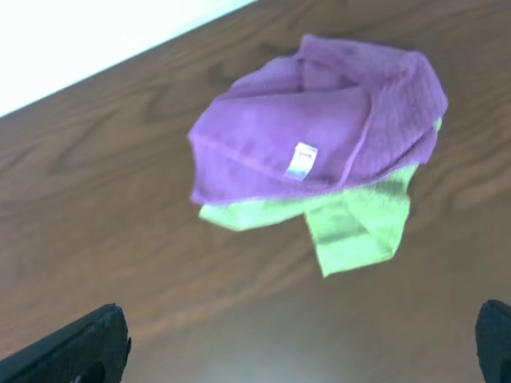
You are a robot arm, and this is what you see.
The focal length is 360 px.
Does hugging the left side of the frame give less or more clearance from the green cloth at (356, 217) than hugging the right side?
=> more
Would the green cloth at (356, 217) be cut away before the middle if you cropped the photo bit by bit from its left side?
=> no
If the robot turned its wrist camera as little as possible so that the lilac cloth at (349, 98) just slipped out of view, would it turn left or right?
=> left
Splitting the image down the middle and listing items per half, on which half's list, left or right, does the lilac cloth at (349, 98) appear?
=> right
